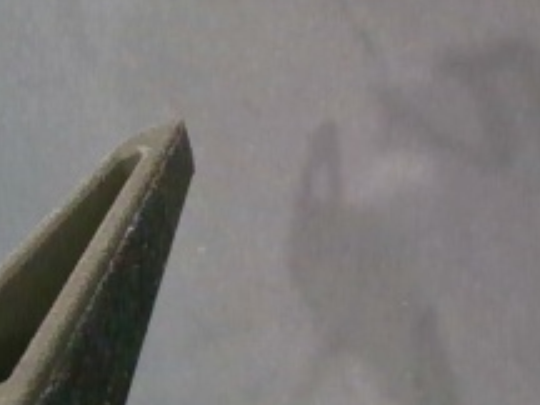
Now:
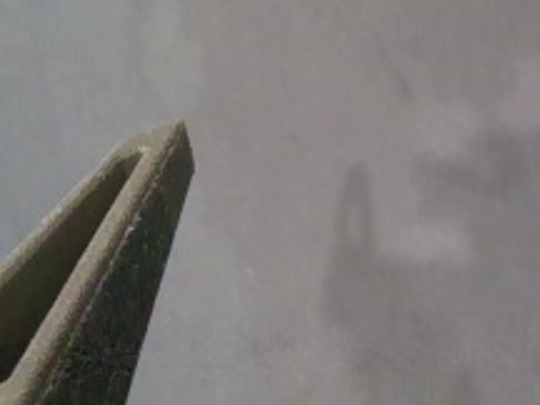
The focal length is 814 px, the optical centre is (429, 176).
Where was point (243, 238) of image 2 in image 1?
[193, 213]
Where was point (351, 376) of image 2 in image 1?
[314, 360]
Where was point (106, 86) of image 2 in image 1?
[32, 44]
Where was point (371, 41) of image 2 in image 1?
out of view
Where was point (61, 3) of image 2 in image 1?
out of view
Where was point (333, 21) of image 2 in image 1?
out of view
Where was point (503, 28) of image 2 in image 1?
out of view
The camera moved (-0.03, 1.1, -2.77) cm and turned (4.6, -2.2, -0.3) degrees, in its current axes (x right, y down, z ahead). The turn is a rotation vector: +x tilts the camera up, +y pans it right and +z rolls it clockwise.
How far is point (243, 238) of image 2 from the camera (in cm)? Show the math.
Same point in image 1: (193, 213)
Lens distortion: small
With the camera's turn undone = (193, 213) rotated by (-4.6, 2.2, 0.3) degrees = (225, 277)
Shift in y = 277 - 238 = 39 px
Pixels from centre = 277 - 176 = 101 px
Depth = (focal length * move down - pixels from centre * move ahead) / shift = (814 * 1.1 - 101 * (-2.77)) / 39 = (895.4 - (-279.77)) / 39 = 1175.17 / 39 = 30.1 cm
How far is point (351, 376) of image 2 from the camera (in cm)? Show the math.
Same point in image 1: (314, 360)
Lens distortion: small
With the camera's turn undone = (314, 360) rotated by (-4.6, 2.2, 0.3) degrees = (342, 429)
Shift in y = 429 - 376 = 53 px
Pixels from centre = 429 - 176 = 253 px
Depth = (focal length * move down - pixels from centre * move ahead) / shift = (814 * 1.1 - 253 * (-2.77)) / 53 = (895.4 - (-700.81)) / 53 = 1596.21 / 53 = 30.1 cm
